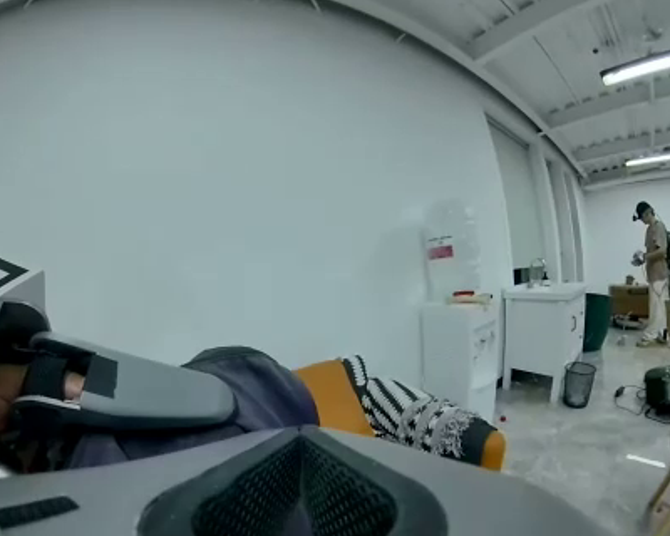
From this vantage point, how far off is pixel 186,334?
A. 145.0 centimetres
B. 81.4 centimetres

B

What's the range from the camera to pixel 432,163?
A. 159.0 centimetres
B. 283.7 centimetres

A

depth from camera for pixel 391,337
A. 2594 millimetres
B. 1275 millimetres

B

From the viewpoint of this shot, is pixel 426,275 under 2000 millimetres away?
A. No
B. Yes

B

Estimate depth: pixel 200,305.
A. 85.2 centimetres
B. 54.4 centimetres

A

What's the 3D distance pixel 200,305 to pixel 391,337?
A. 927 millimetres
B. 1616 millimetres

A

